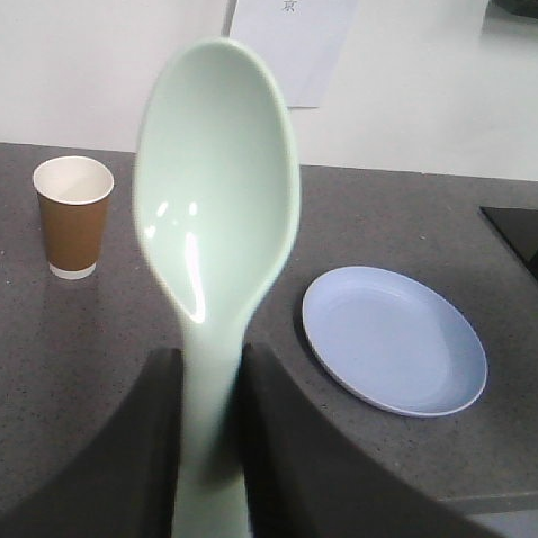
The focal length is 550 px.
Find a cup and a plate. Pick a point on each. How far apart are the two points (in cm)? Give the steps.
Cup: pixel (74, 184), depth ≈ 66.2 cm
Plate: pixel (396, 346), depth ≈ 67.1 cm
Offset across the image ≈ 43.5 cm
Depth offset = 67.1 − 66.2 = 0.9 cm
Total distance = √(offset across the image² + depth offset²) = √(43.5² + 0.9²) = 43.5 cm
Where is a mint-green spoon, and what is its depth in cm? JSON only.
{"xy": [216, 186], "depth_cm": 13.1}
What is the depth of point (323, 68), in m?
0.851
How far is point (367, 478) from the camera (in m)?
0.070
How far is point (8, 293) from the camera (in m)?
0.644
